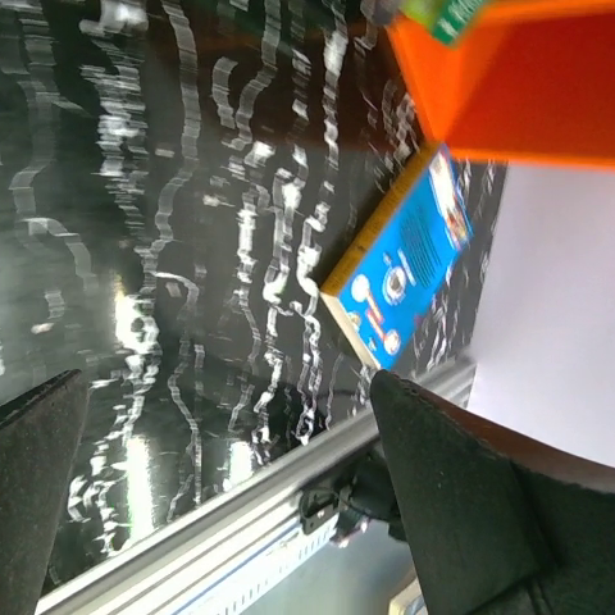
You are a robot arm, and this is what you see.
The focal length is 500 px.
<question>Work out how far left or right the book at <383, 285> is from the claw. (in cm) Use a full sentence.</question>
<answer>With respect to the gripper tips, the lateral displacement of the book at <383, 285> is 14.0 cm to the right.</answer>
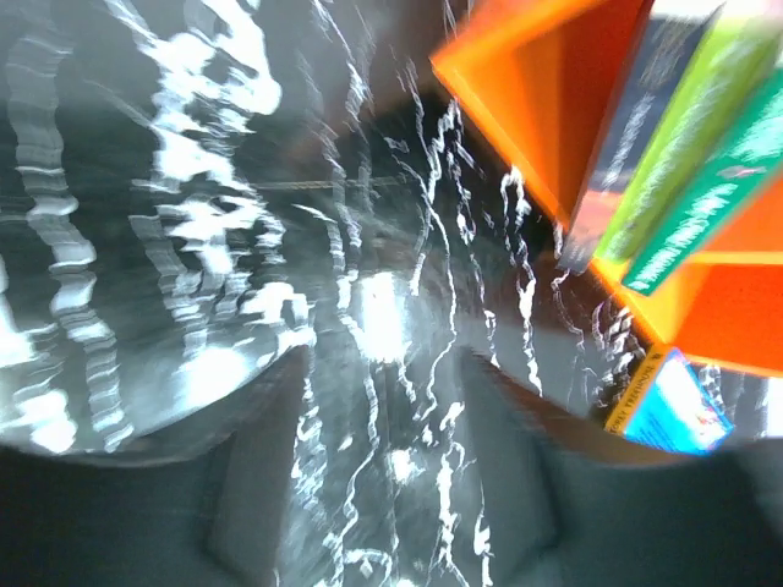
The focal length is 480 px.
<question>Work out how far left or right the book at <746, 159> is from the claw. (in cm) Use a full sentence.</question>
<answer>With respect to the gripper tips, the lateral displacement of the book at <746, 159> is 15.0 cm to the right.</answer>
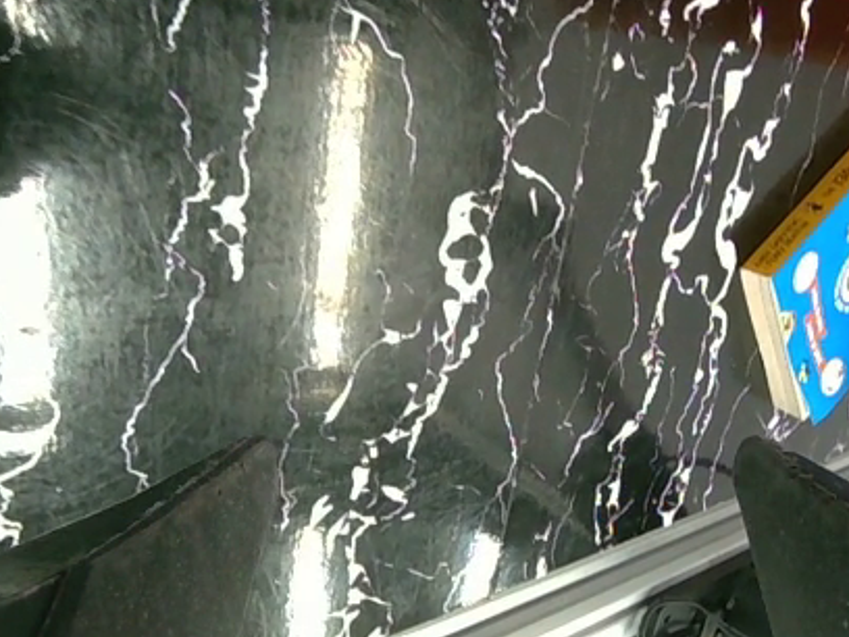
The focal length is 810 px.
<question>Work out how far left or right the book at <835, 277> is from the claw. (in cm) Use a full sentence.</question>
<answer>With respect to the gripper tips, the lateral displacement of the book at <835, 277> is 18.2 cm to the right.</answer>
